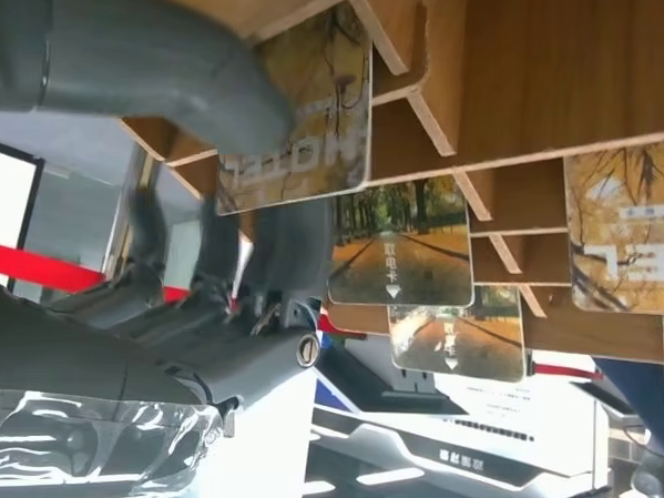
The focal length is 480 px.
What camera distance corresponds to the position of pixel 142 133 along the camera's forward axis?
14.4cm

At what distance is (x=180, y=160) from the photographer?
148 millimetres

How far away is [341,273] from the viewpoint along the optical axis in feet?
0.506

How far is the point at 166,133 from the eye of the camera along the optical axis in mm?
150

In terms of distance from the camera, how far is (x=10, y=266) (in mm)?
680

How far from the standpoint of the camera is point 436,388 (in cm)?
123.1

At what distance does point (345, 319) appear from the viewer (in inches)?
7.80
